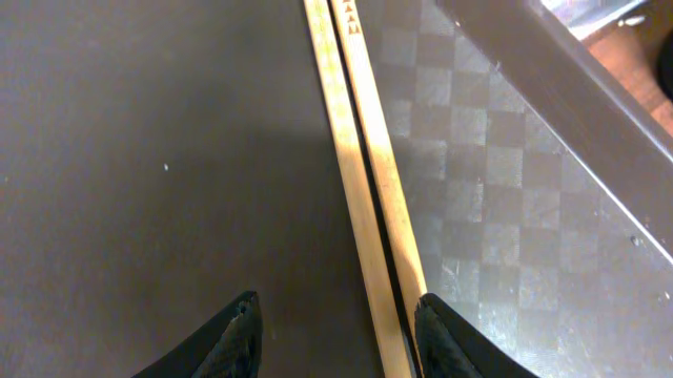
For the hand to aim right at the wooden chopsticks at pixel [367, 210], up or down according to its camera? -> Up.
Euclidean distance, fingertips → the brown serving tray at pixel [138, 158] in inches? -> 3.2 inches.
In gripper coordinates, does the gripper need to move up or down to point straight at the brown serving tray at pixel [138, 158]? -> Up.
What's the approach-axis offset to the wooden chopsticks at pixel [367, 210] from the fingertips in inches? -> 0.9 inches.
